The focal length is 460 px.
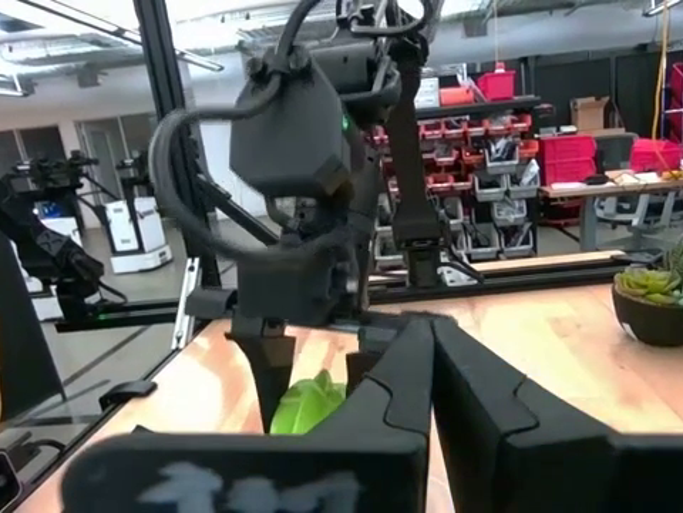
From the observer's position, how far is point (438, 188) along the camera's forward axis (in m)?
2.265

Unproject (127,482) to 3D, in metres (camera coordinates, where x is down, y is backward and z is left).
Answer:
(0.017, -0.036, 0.016)

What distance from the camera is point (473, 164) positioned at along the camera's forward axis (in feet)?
7.231

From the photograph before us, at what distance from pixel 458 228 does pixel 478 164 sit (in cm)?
33.4

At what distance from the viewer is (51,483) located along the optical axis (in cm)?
42.2

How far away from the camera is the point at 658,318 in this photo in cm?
46.0

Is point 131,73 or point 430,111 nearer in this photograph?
point 430,111

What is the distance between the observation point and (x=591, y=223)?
252.3 centimetres

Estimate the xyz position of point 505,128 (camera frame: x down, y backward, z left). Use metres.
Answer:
(-0.596, -2.084, -0.769)

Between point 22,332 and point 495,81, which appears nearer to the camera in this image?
point 495,81

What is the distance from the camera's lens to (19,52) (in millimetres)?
4525

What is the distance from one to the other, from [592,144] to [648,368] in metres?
2.138

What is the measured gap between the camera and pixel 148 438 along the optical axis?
0.117 feet

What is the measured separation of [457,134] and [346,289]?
2.042 m

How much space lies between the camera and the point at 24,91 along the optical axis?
4.562 metres

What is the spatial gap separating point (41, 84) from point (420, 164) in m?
5.109

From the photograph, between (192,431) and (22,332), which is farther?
(22,332)
